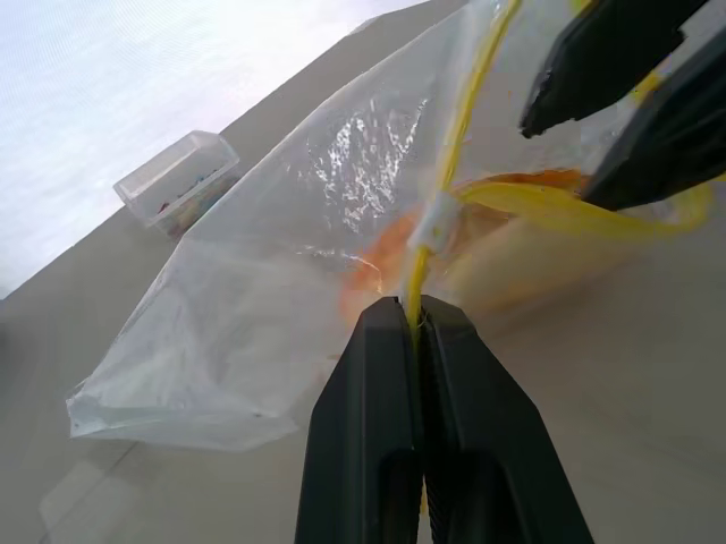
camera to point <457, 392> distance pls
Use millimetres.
About 65 mm.
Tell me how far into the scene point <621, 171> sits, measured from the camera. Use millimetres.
120 mm, roughly.
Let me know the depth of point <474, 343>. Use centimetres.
Point <474, 343> sits about 7.4 cm away.
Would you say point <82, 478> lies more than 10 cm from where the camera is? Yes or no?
Yes
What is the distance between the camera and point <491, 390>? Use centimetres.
Point <491, 390> sits about 6.6 cm away.
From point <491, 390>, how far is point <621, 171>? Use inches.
My estimate is 3.4 in.
